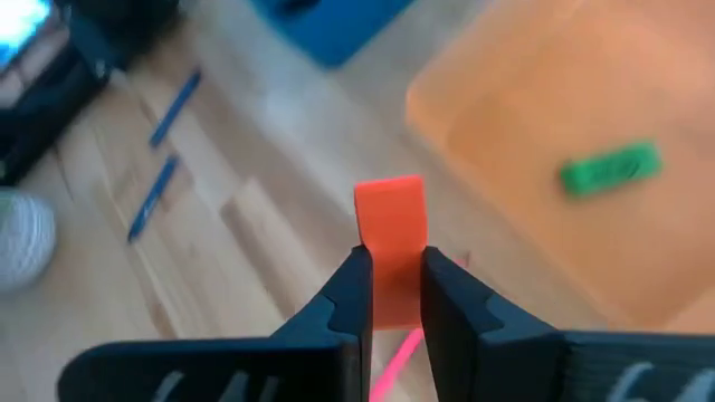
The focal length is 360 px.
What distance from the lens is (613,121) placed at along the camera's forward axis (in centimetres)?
22.3

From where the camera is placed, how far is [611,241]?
0.210 m

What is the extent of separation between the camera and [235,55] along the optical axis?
0.341m

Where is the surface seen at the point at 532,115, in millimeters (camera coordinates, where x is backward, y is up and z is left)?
(-240, 58, -112)

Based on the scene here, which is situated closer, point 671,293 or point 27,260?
point 671,293

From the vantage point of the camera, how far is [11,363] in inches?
14.00

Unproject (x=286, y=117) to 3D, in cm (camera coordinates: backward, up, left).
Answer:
(-30.6, 7.1, 6.6)

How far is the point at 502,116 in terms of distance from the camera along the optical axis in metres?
0.246

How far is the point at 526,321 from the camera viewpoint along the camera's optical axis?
2.54 inches

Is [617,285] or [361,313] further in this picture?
[617,285]

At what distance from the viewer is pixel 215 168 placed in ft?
1.050

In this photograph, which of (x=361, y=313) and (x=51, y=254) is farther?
(x=51, y=254)

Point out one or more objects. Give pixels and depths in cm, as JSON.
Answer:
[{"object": "orange-red eraser", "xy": [391, 239], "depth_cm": 10.1}]

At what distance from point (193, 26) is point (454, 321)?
1.349ft

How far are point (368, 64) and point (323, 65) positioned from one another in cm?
3.7

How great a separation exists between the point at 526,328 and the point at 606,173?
0.188 metres

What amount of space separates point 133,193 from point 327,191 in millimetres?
208

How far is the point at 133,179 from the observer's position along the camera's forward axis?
352mm
